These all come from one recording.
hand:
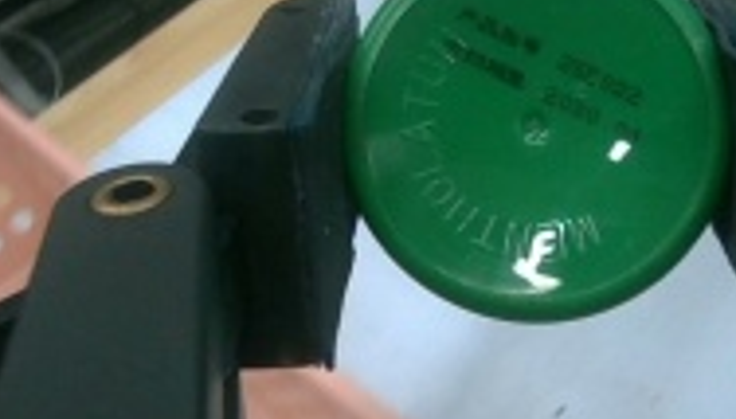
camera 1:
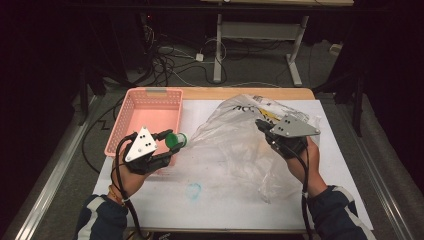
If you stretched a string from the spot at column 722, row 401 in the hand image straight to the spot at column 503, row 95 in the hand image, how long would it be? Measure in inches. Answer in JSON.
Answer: {"answer_in": 7.7}
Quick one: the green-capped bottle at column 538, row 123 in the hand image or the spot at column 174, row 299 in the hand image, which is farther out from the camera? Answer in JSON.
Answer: {"answer": "green-capped bottle at column 538, row 123 in the hand image"}
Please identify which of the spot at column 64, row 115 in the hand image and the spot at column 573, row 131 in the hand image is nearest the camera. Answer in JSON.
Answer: {"answer": "spot at column 573, row 131 in the hand image"}
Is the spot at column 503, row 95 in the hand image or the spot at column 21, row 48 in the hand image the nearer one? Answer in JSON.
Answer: {"answer": "spot at column 503, row 95 in the hand image"}
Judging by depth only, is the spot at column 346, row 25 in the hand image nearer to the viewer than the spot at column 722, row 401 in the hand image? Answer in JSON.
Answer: {"answer": true}
